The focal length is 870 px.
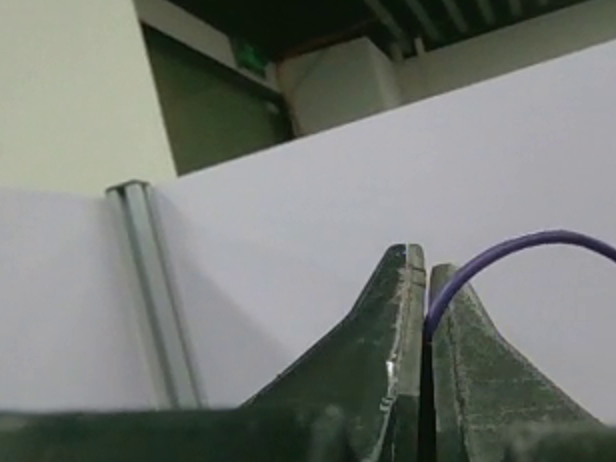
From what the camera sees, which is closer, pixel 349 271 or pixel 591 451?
pixel 591 451

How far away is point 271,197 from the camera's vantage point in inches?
30.61

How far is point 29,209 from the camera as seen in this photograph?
72.9 centimetres

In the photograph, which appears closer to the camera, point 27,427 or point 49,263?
point 27,427

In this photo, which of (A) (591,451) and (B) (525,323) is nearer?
(A) (591,451)

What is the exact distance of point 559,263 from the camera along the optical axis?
69.7 centimetres

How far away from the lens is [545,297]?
70.1cm

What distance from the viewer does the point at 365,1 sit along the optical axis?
12.794ft

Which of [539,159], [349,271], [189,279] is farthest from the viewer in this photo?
[189,279]

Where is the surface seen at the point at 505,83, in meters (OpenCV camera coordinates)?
(0.167, -0.125, 0.710)

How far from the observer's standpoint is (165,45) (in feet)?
11.780

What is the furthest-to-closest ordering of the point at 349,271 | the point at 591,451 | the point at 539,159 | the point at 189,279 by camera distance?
the point at 189,279, the point at 349,271, the point at 539,159, the point at 591,451

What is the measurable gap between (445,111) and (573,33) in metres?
3.831

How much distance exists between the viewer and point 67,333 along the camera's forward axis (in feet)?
2.365

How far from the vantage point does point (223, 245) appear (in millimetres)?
793

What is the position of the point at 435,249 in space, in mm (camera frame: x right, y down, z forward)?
(109, 15, 730)

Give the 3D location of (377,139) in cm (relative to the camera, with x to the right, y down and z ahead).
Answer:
(6.1, -8.0, 74.5)

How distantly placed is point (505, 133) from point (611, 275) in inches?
5.77

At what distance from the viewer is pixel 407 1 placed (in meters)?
4.008

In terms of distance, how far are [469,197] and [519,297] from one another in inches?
3.67

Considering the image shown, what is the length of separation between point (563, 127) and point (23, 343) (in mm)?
451

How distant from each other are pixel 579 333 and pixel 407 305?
0.616m

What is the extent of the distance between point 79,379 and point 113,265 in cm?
12.1
